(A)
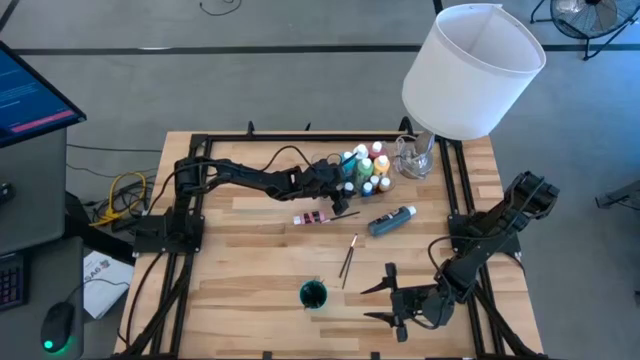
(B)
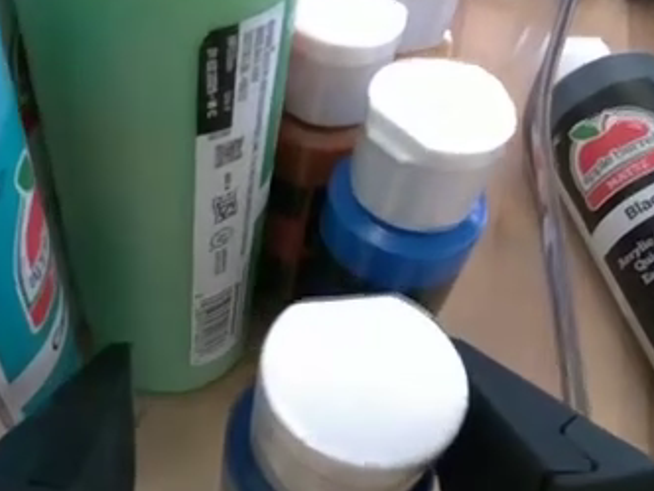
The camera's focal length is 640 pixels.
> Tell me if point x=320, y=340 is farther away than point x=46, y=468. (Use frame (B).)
Yes
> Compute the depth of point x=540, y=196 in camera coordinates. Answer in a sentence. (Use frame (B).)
Its depth is about 26.0 cm.
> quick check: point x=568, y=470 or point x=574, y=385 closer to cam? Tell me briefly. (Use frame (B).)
Going with point x=568, y=470.
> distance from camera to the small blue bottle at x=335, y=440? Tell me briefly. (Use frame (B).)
About 7.7 cm.
